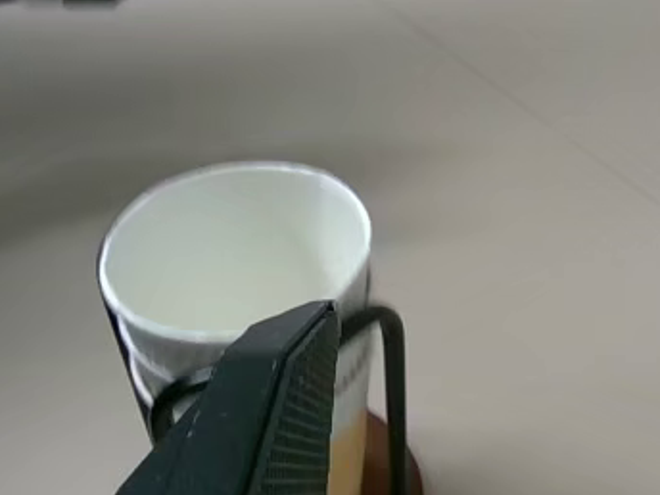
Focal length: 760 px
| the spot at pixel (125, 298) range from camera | 0.218 meters. |
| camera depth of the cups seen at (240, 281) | 0.244 meters. |
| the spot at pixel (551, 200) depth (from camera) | 0.424 meters. |
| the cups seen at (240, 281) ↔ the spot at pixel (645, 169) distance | 0.305 meters. |
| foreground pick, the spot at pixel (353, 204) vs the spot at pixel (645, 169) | The spot at pixel (353, 204). |
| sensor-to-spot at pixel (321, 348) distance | 0.094 meters. |
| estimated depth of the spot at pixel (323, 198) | 0.230 meters. |
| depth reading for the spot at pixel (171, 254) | 0.234 meters. |
